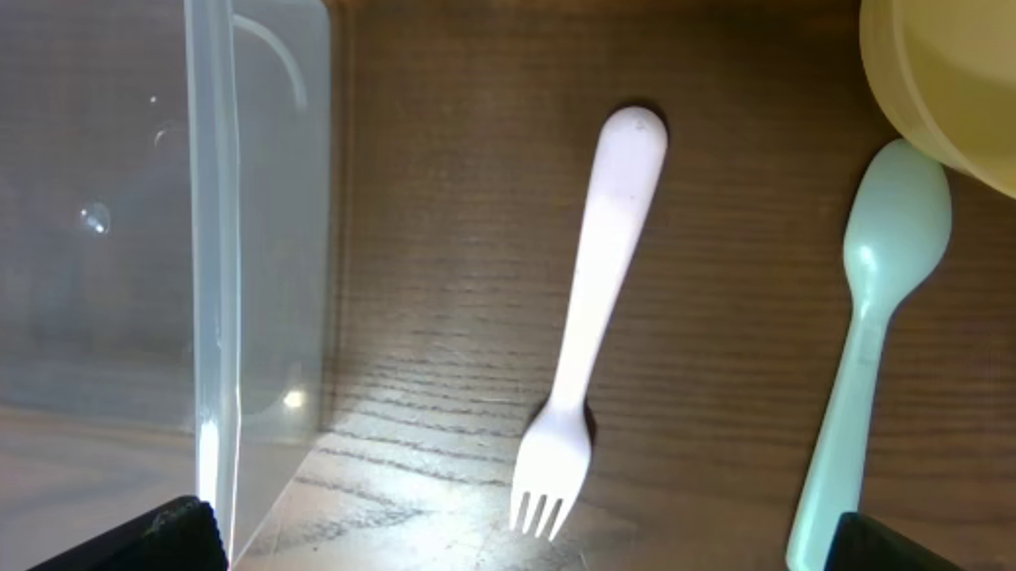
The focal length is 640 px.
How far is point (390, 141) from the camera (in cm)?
21.4
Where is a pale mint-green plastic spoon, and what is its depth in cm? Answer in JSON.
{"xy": [897, 237], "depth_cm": 20.2}
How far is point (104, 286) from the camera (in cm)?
23.1
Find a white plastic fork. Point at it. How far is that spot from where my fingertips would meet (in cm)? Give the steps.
Where the fingertips would meet: pixel (513, 559), depth ≈ 9.5 cm
White plastic fork: pixel (553, 458), depth ≈ 22.6 cm
Ahead = object depth - fingertip depth = 22.6 - 9.5 = 13.1 cm
Right of the fingertips ≈ 1.4 cm
Down from the fingertips ≈ 1.2 cm
Total distance = sqrt(ahead^2 + right^2 + down^2) = sqrt(13.1^2 + 1.4^2 + 1.2^2) = 13.2 cm
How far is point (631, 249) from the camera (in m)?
0.21
